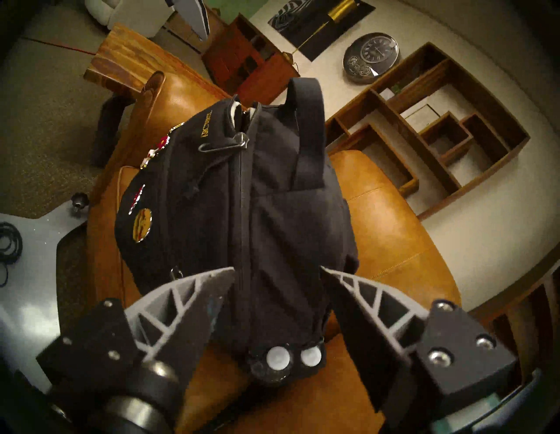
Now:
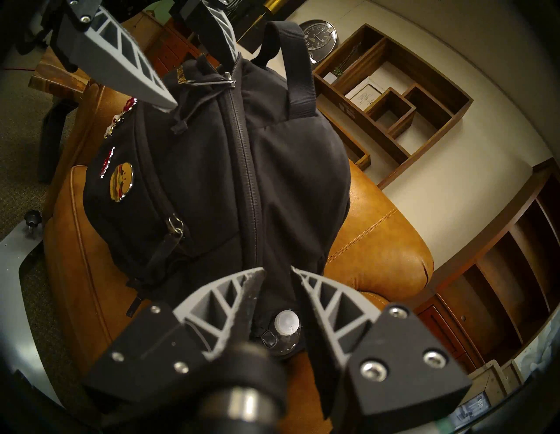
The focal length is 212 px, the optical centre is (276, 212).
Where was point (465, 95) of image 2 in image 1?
[523, 130]
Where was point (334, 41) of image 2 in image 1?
[396, 57]
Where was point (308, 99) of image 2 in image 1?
[315, 169]
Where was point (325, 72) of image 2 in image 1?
[382, 87]
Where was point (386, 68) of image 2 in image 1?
[446, 91]
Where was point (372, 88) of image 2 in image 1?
[430, 109]
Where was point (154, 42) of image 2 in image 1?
[218, 40]
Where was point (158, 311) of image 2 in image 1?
on the gripper
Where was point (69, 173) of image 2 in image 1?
[118, 172]
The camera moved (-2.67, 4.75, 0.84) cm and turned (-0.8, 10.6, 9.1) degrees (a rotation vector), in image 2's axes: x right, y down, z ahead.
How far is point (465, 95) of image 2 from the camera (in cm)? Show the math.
In image 1: (523, 130)
Lens distortion: too large to triangulate
Depth ≈ 120.9 cm
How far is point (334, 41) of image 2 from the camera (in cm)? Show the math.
In image 1: (396, 57)
Lens distortion: too large to triangulate
Depth ≈ 188.9 cm
